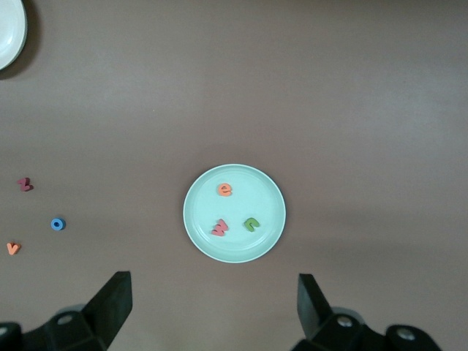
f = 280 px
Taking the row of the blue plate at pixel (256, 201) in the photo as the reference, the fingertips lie below it.
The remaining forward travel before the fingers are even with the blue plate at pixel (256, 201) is 40cm.
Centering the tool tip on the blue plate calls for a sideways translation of 6cm to the right.
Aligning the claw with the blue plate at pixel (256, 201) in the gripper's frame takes 6cm to the right and 4cm down.
